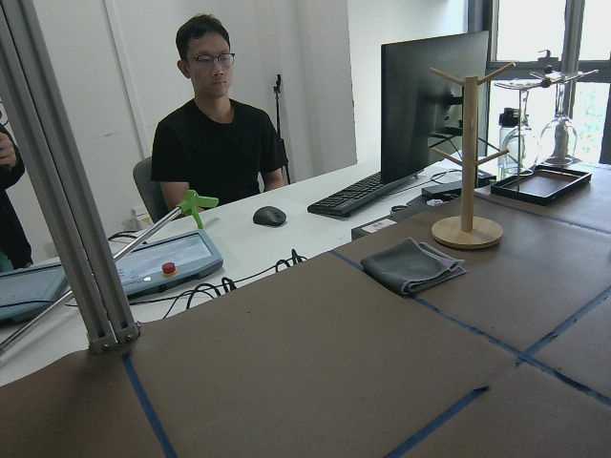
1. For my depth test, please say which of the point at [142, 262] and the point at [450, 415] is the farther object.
The point at [142, 262], I'd say.
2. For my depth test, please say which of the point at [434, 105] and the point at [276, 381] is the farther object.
The point at [434, 105], I'd say.
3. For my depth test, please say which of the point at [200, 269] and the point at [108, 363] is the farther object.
The point at [200, 269], I'd say.
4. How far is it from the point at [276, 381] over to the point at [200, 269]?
Somewhere around 0.518 m.
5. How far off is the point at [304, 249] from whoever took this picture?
About 1.105 m from the camera.
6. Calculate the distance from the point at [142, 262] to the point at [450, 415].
My estimate is 0.816 m.
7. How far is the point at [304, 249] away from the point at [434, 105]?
Roughly 0.487 m.
